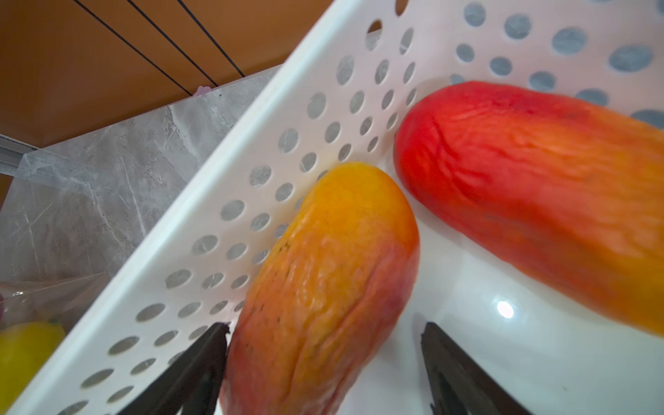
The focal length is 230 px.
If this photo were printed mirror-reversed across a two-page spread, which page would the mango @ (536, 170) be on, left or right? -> left
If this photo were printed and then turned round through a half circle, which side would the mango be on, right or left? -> left
